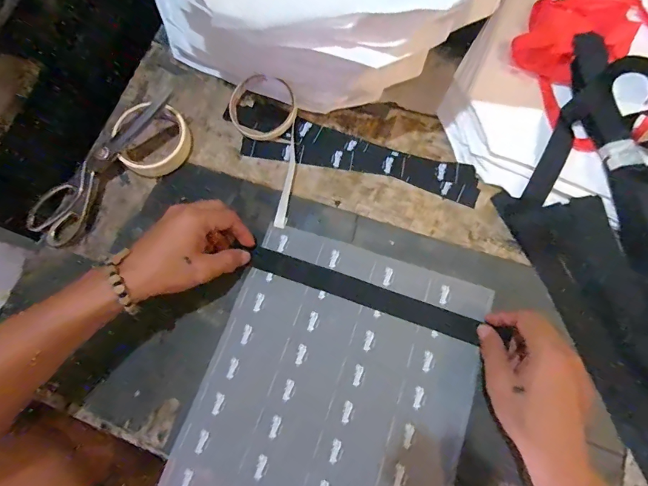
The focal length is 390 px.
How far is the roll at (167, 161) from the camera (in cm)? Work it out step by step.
Opposite edges: (111, 135), (192, 135)
Actual size across the line of sight ~ 9.8 cm
Size in the image = 192 - 111 = 81 px
Distance from the camera = focal length * actual size / size in the image = 390 * 9.8 / 81 = 47.2 cm
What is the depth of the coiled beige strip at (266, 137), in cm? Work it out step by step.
Opposite edges: (233, 90), (286, 222)
Actual size across the line of sight ~ 17.3 cm
Size in the image = sqrt((286 - 233)**2 + (222 - 90)**2) = 142 px
Distance from the camera = focal length * actual size / size in the image = 390 * 17.3 / 142 = 47.5 cm
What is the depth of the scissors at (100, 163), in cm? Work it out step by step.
Opposite edges: (171, 89), (40, 238)
Actual size across the line of sight ~ 23.9 cm
Size in the image = sqrt((171 - 40)**2 + (238 - 89)**2) = 198 px
Distance from the camera = focal length * actual size / size in the image = 390 * 23.9 / 198 = 47.1 cm
